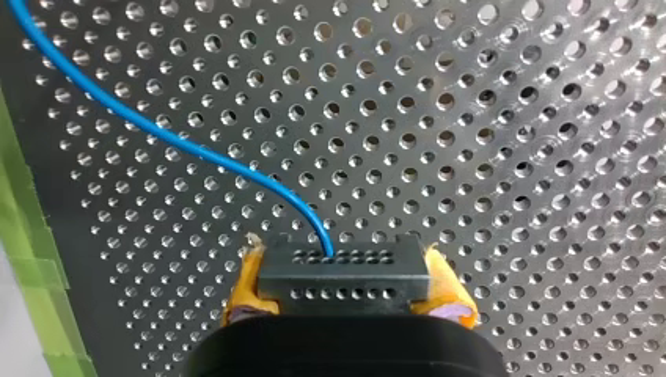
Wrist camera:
* **distance from camera to point (627, 132):** 23.9 cm
* **distance from camera to point (476, 223):** 27.4 cm
* **distance from camera to point (171, 349):** 35.9 cm
* **distance from camera to point (215, 132):** 27.9 cm
* **distance from camera to point (390, 32):** 23.7 cm
* **distance from camera to point (376, 35):** 23.8 cm
* **dist point (390, 32) to point (376, 35):** 0.7 cm
* **Distance (point (215, 132), point (443, 60)):** 13.5 cm
